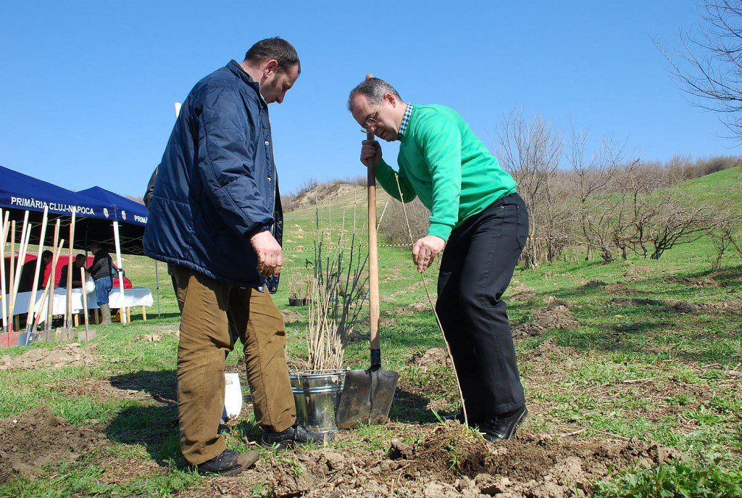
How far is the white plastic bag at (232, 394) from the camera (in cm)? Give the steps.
Edge pixels: (233, 372), (231, 420)
True size ≈ 29.2 cm
Size in pixels = √((233 - 231)² + (420 - 372)²) = 48 px
Focal length ≈ 570 px
Depth = focal length · true size / size in pixels = 570 · 29.2 / 48 = 346.8 cm
